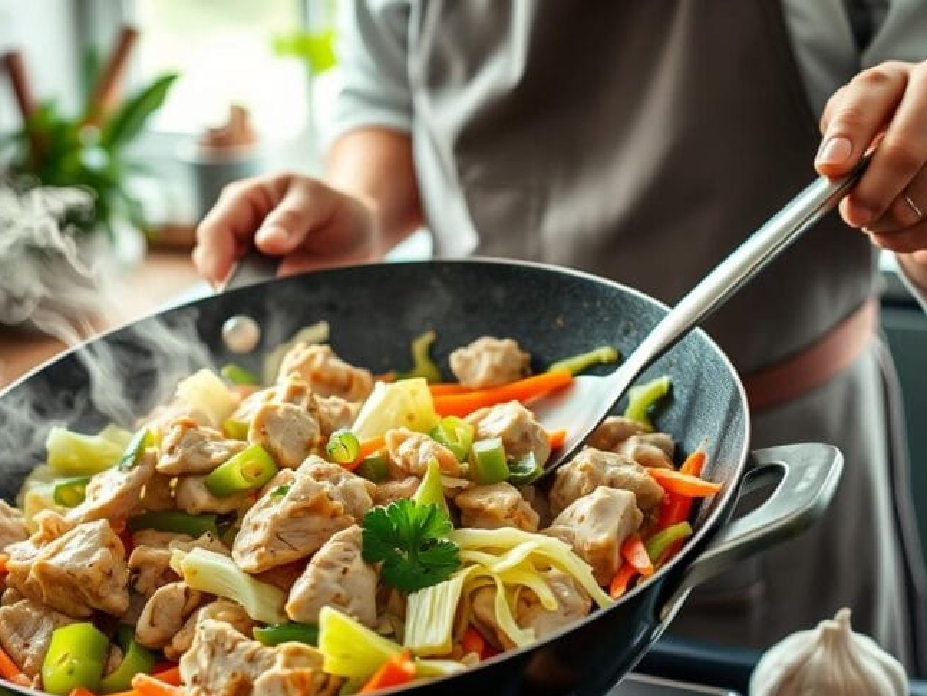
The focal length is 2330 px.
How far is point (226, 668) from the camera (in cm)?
87.9
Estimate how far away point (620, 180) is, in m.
1.235
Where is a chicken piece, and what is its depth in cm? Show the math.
Position in the image: (248, 669)
Edge pixels: (180, 660), (335, 680)
Apparent size = √((335 − 180)² + (680 − 660)²) = 156 px
Real size ≈ 5.8 cm
Distance from the camera = focal length × real size / apparent size = 2330 × 5.8 / 156 = 86.6 cm
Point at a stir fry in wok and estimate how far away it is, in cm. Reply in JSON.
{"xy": [313, 534], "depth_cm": 92.2}
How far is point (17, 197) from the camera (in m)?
1.869
